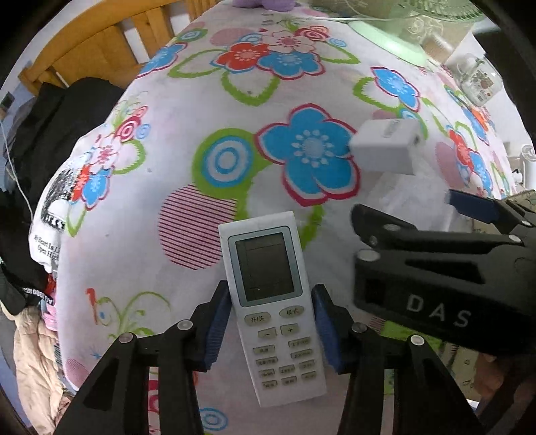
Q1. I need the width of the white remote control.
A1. 1.7 inches

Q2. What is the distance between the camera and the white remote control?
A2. It's roughly 4.2 inches from the lens.

